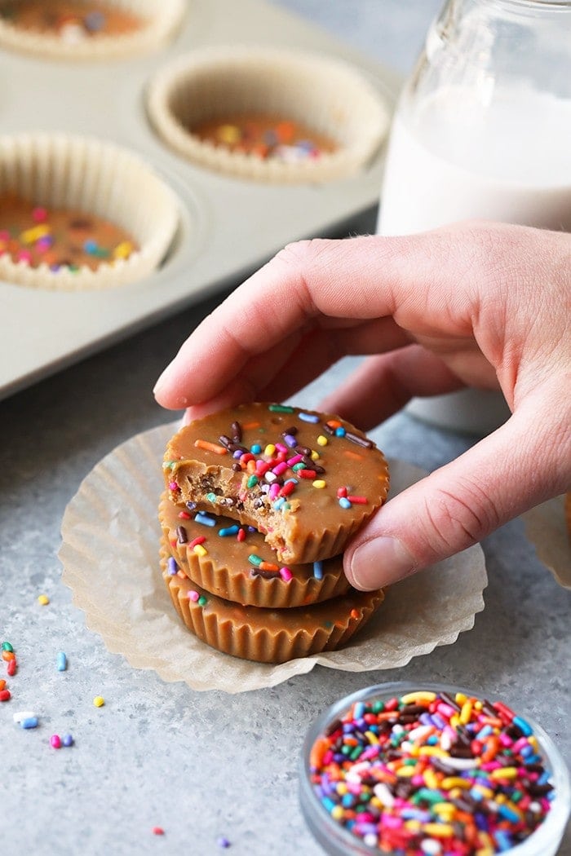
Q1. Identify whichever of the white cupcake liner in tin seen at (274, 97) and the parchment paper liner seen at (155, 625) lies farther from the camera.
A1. white cupcake liner in tin

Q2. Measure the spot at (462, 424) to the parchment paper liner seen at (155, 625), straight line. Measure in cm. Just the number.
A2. 11

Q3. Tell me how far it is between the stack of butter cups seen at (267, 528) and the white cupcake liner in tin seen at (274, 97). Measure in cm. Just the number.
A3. 24

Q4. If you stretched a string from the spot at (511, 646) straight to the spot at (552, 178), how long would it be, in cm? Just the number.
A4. 11

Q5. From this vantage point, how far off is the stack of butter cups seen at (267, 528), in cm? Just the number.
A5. 34

